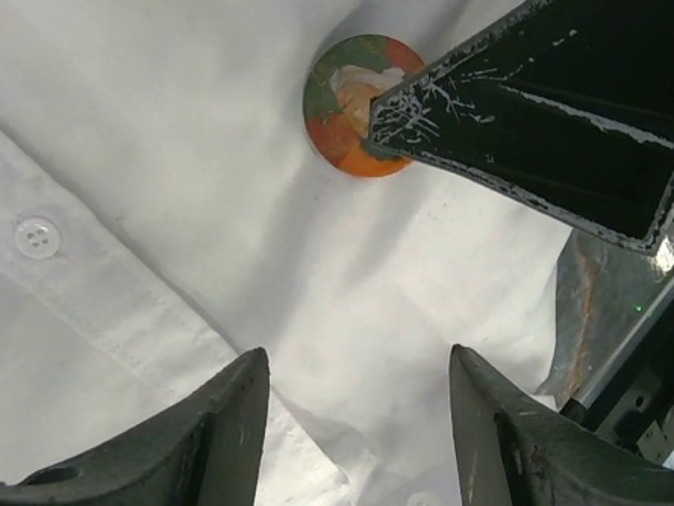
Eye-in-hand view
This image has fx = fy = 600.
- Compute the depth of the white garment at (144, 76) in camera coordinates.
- It's roughly 0.171 metres from the lens.
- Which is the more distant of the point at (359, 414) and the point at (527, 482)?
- The point at (359, 414) is further away.
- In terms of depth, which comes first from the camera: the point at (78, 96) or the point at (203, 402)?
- Should be the point at (203, 402).
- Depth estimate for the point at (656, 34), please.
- Approximately 0.119 metres.
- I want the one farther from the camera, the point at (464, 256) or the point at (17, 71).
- That would be the point at (464, 256).
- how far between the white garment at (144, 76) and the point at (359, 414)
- Best guess: 0.132 metres.
